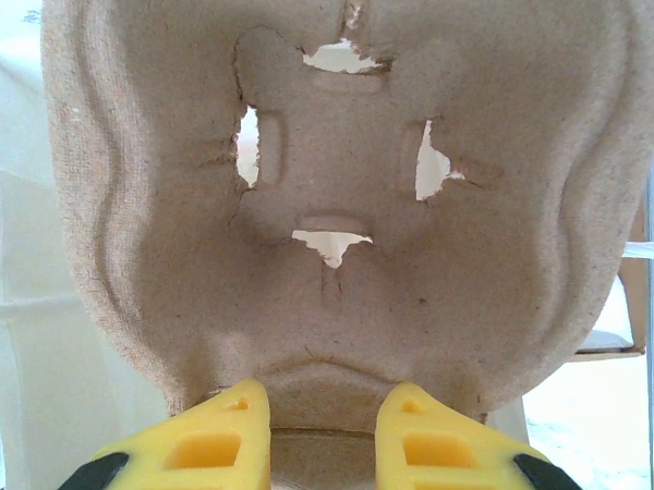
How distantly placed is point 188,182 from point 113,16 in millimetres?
32

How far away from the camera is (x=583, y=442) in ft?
1.233

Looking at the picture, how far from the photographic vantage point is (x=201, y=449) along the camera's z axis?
0.227ft

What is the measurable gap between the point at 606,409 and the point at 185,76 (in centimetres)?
44.1

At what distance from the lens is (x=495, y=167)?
9.0cm

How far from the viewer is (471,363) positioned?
0.298 ft

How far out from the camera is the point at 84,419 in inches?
13.83

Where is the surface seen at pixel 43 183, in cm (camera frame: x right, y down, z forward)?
(-24.5, -5.3, 36.2)

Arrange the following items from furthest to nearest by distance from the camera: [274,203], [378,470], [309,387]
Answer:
1. [274,203]
2. [309,387]
3. [378,470]

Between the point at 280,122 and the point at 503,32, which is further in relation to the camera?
the point at 280,122

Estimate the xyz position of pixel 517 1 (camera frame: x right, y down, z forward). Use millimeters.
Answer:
(33, -42, 73)

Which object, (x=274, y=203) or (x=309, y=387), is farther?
(x=274, y=203)

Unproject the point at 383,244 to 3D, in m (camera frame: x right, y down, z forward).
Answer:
(0.015, 0.000, 0.116)

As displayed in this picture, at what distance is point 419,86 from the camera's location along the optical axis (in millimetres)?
93

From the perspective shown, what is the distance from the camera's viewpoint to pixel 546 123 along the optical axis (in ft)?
0.259

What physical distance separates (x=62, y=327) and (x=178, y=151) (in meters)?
0.342

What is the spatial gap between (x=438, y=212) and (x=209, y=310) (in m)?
0.060

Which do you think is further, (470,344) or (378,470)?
(470,344)

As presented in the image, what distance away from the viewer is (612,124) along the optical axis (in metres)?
0.074

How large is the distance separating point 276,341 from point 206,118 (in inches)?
1.95

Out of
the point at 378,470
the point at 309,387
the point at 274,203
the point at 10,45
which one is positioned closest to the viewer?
the point at 378,470

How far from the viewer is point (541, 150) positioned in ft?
0.263

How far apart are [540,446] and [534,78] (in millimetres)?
389
